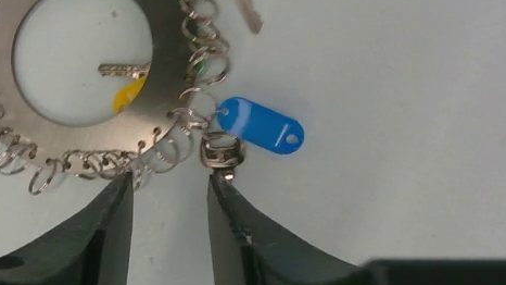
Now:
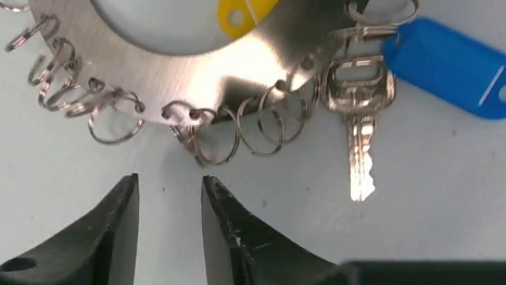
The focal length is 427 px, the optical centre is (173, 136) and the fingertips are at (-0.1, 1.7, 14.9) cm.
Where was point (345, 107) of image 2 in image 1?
[215, 163]
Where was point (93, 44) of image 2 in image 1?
[22, 119]
